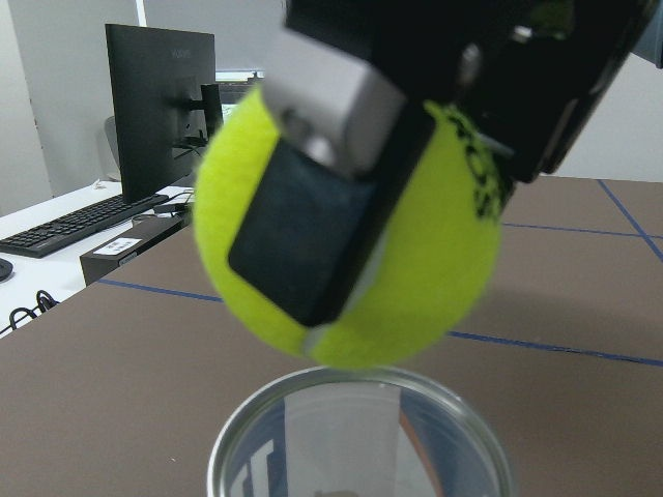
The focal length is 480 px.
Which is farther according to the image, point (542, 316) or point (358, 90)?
point (542, 316)

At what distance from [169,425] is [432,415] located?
342 millimetres

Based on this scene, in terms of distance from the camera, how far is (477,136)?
10.7 centimetres

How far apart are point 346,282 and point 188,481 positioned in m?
0.352

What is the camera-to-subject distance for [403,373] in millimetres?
174

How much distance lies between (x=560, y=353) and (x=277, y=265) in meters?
0.516

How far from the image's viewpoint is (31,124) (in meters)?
1.960

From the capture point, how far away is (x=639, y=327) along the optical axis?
56.5 centimetres

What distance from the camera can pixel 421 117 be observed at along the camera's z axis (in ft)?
0.262

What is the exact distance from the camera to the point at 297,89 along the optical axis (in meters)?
0.074

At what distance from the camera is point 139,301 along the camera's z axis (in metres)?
0.635

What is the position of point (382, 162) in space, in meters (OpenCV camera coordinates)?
(0.009, -0.015, 0.080)

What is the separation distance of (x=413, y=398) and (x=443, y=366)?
367mm

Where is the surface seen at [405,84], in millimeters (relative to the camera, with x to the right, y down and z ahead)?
(12, -26, 75)

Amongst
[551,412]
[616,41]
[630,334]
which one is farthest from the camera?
[630,334]

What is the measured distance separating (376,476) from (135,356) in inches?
17.12

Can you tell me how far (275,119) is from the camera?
0.265 ft

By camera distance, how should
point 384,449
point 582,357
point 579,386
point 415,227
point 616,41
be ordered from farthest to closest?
point 582,357, point 579,386, point 384,449, point 616,41, point 415,227

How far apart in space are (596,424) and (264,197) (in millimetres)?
447

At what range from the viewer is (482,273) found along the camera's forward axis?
4.39 inches

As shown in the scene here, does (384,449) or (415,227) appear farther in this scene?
(384,449)

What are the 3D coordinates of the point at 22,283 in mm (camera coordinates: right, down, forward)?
(-582, 62, 903)

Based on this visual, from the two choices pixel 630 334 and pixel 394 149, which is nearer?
pixel 394 149
